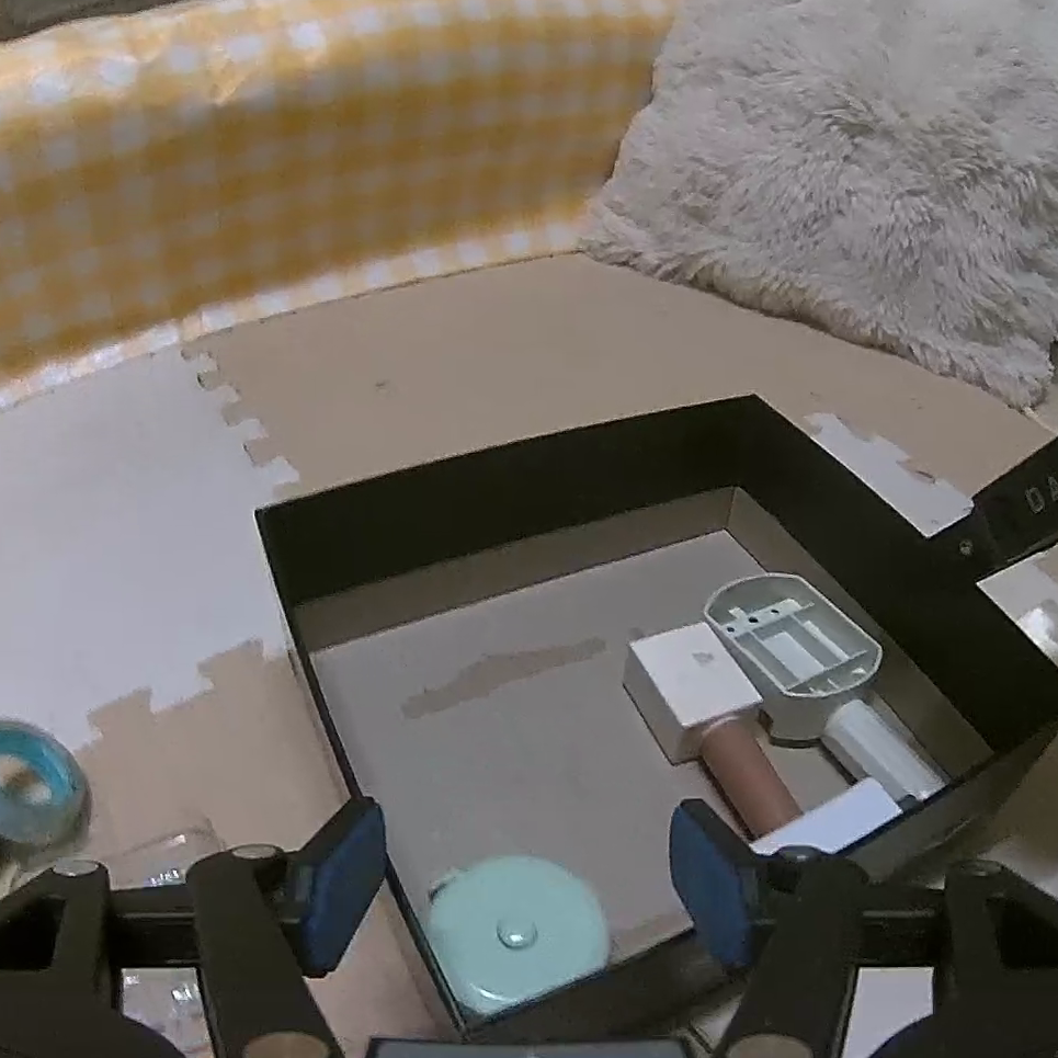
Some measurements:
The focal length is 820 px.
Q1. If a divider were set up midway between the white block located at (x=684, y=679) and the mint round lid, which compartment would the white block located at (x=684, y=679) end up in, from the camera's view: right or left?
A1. right

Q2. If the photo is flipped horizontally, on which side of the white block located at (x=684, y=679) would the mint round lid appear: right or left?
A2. right

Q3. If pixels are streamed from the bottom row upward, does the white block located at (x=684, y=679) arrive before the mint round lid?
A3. no

